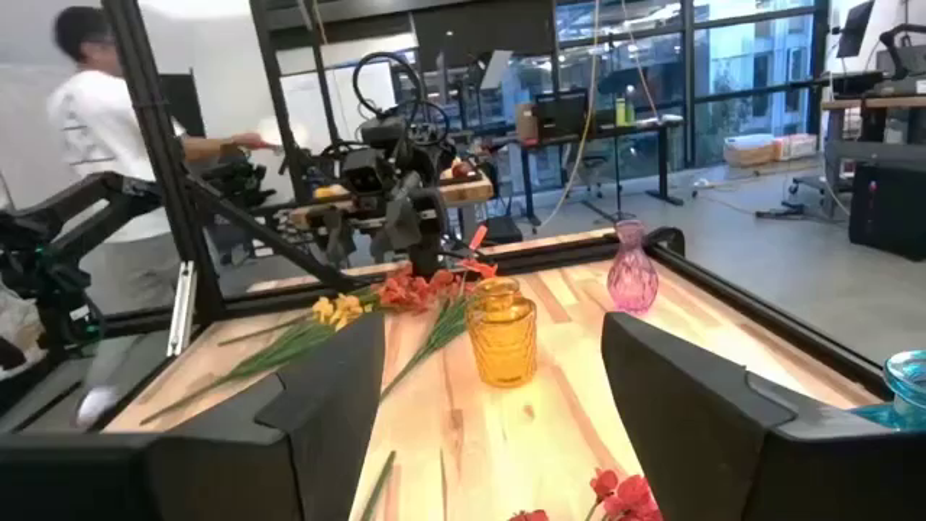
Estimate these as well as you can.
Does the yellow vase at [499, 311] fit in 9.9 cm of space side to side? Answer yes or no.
yes
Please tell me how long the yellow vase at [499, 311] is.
10.6 cm
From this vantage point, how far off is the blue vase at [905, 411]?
21.1 cm
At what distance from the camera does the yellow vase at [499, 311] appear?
44.9 cm
